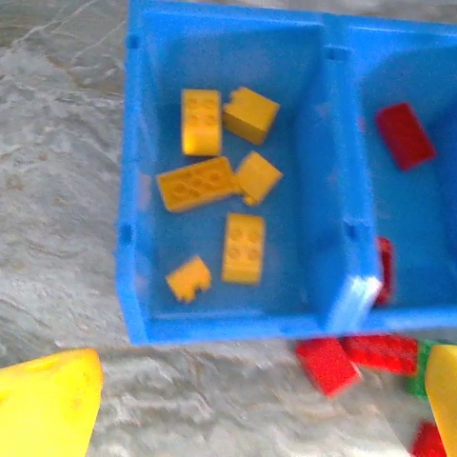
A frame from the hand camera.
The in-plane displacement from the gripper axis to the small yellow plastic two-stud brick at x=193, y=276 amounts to 5.4cm to the left and 9.1cm down.
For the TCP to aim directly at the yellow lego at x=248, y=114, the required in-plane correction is 1.2cm to the left and 1.9cm up.
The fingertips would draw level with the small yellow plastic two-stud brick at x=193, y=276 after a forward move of 18.4cm.
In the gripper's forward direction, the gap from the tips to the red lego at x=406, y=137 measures 30.6cm.
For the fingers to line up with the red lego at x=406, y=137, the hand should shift 14.3cm to the right.
